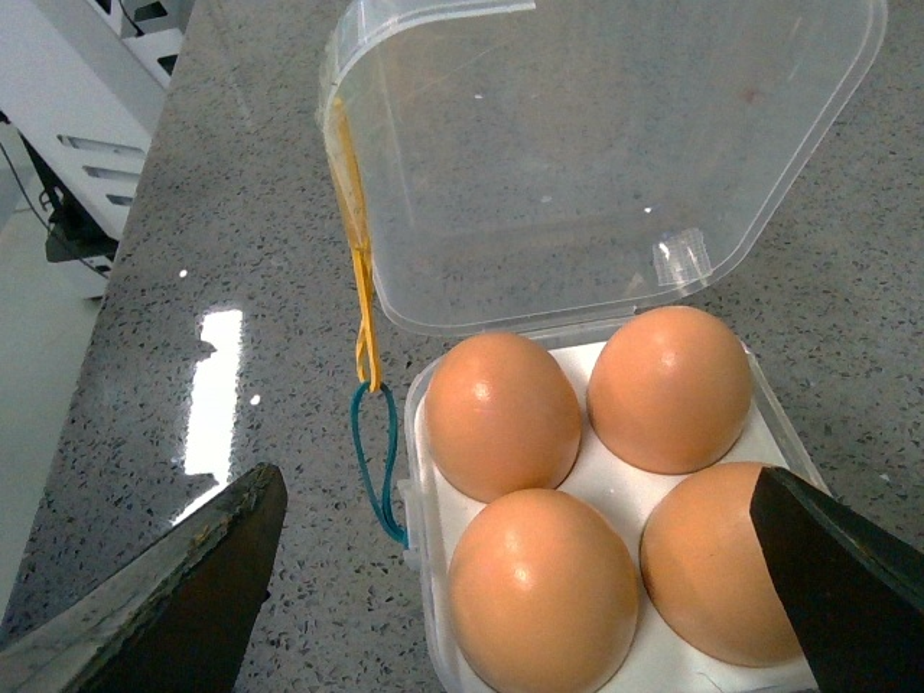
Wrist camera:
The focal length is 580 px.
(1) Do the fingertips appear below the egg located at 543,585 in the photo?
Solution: no
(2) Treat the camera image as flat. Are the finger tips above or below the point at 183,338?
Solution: below
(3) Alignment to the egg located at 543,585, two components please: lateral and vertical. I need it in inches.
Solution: right: 0.3 inches, down: 1.1 inches
